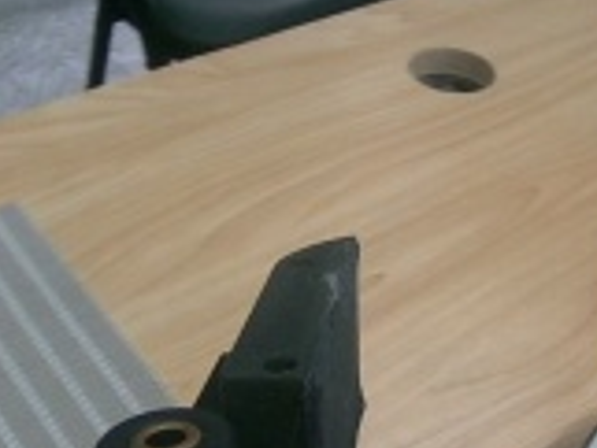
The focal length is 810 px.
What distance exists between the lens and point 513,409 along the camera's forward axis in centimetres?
28.1

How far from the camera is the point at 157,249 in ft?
1.133

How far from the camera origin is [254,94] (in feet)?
1.435

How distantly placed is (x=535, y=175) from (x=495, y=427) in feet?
0.507

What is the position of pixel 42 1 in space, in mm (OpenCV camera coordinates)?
(-534, -471, 1864)

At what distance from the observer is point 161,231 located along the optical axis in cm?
35.5

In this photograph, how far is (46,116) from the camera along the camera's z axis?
1.375 feet

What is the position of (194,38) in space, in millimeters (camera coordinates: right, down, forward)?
(-104, -194, 892)

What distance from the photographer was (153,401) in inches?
11.28

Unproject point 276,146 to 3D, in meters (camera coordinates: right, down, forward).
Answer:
(-0.009, -0.037, 0.402)

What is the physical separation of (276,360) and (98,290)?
260mm

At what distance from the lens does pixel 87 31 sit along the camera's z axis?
1760mm

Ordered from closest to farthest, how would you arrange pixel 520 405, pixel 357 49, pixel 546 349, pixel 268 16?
1. pixel 520 405
2. pixel 546 349
3. pixel 357 49
4. pixel 268 16

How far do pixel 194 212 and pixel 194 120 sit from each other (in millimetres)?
71

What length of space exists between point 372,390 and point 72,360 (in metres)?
0.108

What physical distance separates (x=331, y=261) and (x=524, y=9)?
0.465 m

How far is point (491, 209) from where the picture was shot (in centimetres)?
36.7

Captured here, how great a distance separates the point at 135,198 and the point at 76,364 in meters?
0.094

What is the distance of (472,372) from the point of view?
0.294m

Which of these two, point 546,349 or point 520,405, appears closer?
point 520,405

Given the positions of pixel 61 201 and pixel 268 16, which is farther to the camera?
pixel 268 16

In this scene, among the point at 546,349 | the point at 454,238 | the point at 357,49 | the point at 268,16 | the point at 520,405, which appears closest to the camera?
the point at 520,405

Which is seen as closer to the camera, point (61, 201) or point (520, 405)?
point (520, 405)
